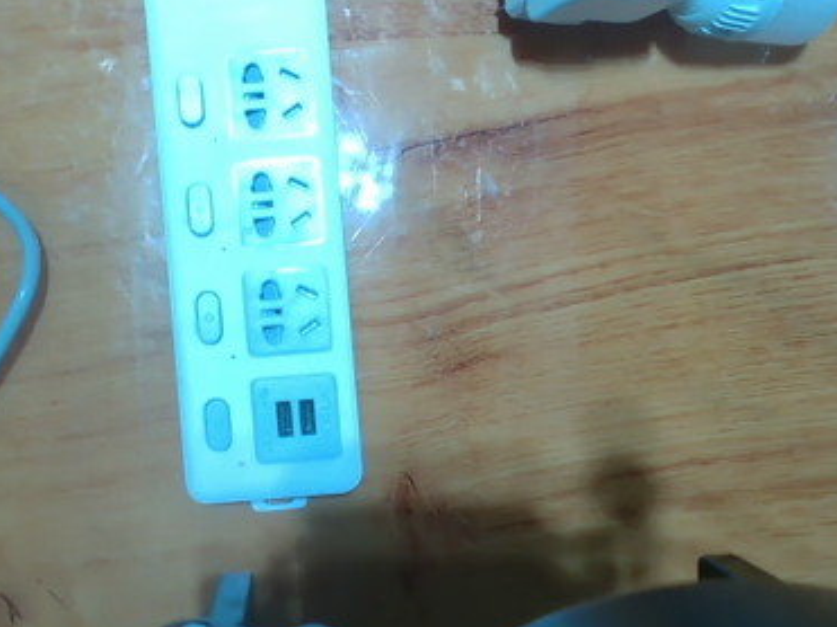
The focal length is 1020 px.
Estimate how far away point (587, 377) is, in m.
0.426
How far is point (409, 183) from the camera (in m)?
0.425
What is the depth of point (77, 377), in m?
0.427
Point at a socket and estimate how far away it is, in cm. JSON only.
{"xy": [285, 296], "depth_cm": 39.4}
